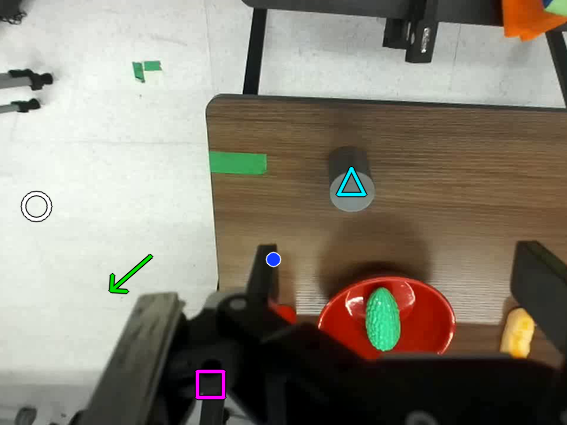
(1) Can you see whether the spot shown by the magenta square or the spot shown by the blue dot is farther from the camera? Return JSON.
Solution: {"value": "spot shown by the blue dot"}
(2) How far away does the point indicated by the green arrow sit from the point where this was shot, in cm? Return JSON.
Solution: {"value_cm": 150.5}
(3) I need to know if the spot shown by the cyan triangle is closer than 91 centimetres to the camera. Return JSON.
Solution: {"value": true}
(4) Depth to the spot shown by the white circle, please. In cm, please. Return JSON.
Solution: {"value_cm": 135.7}
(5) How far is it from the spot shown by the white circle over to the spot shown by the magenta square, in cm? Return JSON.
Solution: {"value_cm": 142.9}
